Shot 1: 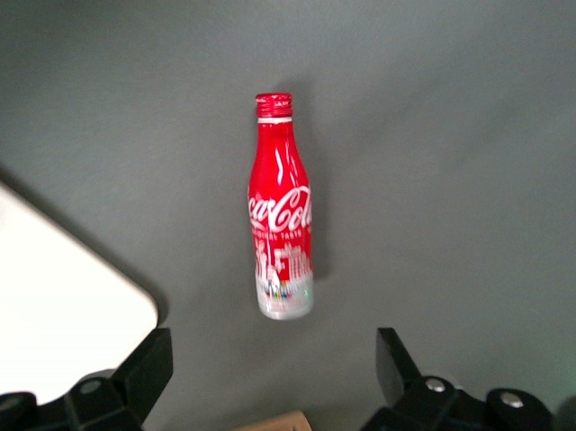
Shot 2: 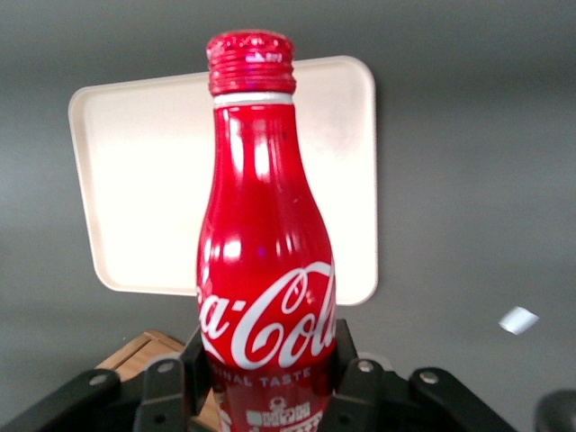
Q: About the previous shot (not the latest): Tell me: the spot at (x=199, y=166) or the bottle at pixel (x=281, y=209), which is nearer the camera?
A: Going with the bottle at pixel (x=281, y=209).
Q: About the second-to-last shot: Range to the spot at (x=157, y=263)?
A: 32.7 cm, roughly.
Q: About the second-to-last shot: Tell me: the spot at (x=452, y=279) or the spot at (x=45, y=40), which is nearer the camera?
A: It's the spot at (x=45, y=40).
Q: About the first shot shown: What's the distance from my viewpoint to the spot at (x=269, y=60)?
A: It's 27.5 cm away.
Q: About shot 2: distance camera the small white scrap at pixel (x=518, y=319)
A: It's roughly 35.8 cm from the lens.
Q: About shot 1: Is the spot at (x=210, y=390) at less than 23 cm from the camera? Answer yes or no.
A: No
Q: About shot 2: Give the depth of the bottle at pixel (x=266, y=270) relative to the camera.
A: 9.9 cm.
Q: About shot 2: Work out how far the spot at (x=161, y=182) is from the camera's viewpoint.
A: 42.9 cm, roughly.
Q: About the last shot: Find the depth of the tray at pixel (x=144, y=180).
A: Around 43.4 cm.
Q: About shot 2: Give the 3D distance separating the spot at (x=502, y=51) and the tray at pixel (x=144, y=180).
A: About 41.4 cm.
